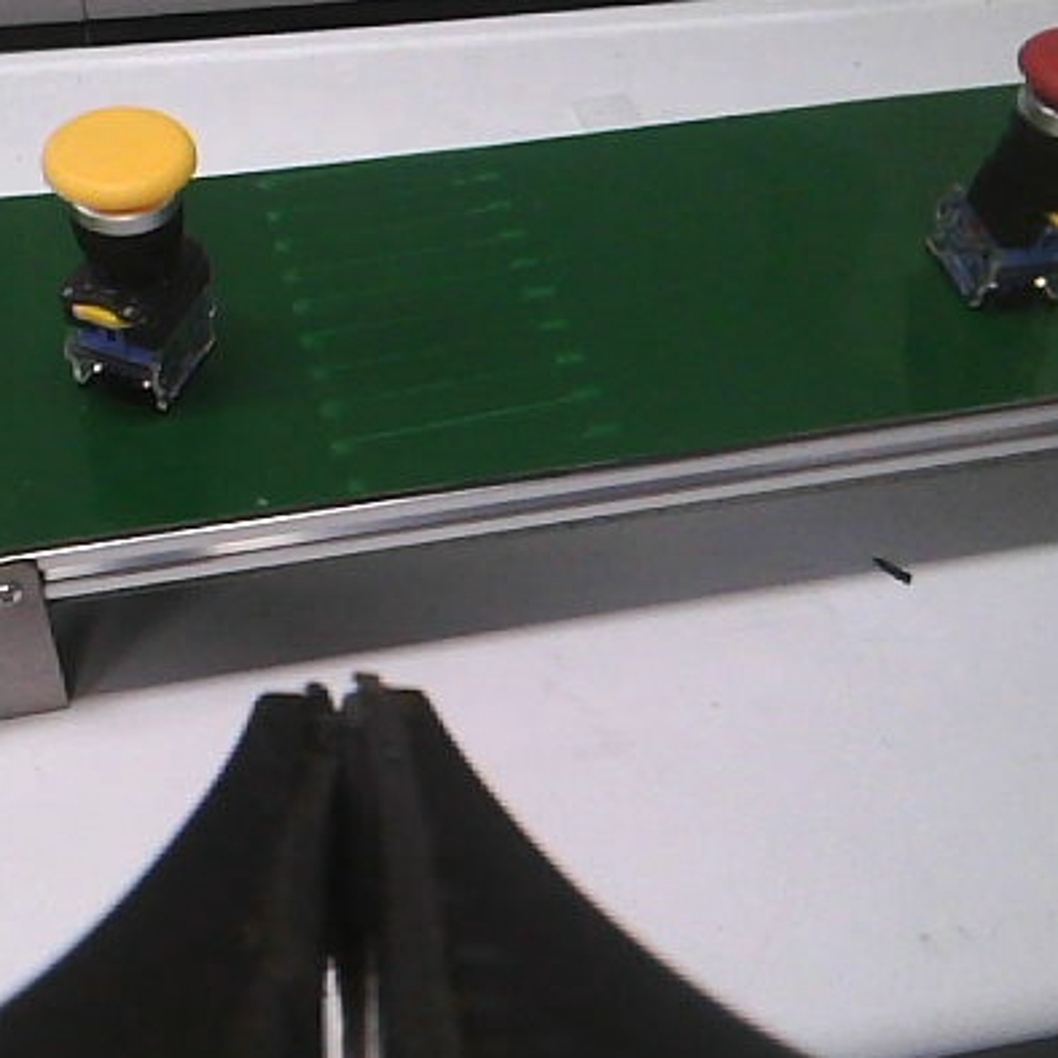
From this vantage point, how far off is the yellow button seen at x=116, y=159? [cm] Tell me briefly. From the viewpoint of this photo, the yellow button seen at x=116, y=159 is 32.3 centimetres away.
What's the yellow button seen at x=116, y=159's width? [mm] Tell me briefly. To fit around the yellow button seen at x=116, y=159, the fingers should spread 36 millimetres.
